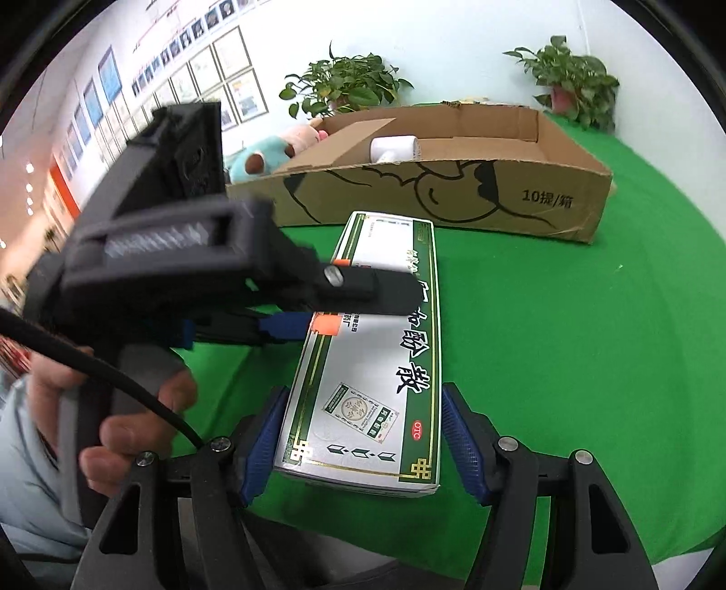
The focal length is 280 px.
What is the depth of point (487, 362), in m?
0.158
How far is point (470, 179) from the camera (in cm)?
20.5
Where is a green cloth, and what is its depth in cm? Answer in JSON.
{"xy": [598, 347], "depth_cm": 14.0}
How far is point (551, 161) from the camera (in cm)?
31.7
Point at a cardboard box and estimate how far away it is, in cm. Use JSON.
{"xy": [361, 425], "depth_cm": 10.1}
